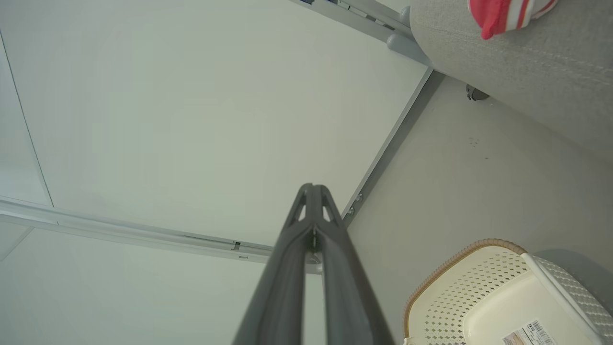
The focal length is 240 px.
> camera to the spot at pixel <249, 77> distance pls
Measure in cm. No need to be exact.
about 70 cm
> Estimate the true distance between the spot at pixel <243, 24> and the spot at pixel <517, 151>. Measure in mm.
about 768 mm
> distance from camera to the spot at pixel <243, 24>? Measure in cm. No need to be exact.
about 62 cm
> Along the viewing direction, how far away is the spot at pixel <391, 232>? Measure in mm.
about 877 mm
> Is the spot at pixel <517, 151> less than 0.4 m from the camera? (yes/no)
no
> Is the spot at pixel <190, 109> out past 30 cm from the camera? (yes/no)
yes
